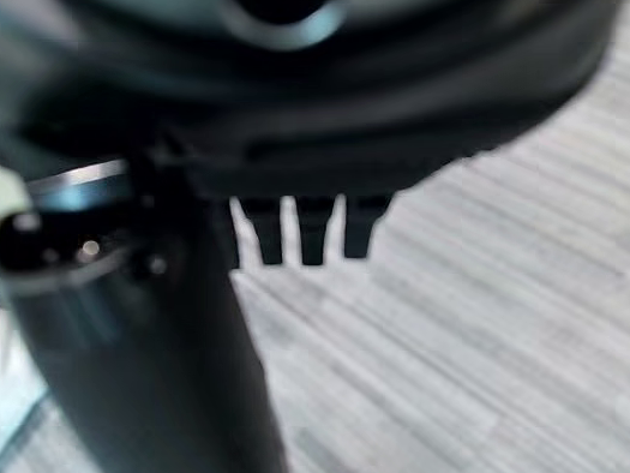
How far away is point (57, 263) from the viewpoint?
0.212 ft

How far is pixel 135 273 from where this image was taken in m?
0.064

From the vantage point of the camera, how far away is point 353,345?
22.78 inches

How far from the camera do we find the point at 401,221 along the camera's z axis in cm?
63.3

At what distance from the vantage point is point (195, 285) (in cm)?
7.3

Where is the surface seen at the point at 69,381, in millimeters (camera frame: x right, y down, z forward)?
(-46, 27, 64)

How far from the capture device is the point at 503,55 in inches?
2.08

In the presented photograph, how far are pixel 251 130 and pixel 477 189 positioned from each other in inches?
24.95

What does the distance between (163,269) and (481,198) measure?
631 mm

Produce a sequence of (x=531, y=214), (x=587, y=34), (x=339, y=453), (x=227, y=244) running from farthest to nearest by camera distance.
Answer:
(x=531, y=214) > (x=339, y=453) > (x=227, y=244) > (x=587, y=34)

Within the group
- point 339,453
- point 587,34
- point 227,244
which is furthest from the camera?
point 339,453

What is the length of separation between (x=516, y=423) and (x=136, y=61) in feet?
1.985

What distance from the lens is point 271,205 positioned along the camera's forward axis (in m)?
0.104

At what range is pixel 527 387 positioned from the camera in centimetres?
50.3

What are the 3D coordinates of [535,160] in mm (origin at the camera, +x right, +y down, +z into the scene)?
(362, -124, 616)

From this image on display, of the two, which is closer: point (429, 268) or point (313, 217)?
point (313, 217)

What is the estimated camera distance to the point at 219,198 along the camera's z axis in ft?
0.245

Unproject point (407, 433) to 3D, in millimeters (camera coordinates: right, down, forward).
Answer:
(136, 291, 515)

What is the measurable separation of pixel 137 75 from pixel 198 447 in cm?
7.5

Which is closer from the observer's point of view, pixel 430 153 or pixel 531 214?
pixel 430 153

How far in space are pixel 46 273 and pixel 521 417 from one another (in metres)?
0.598

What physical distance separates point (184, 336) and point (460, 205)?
61.5cm
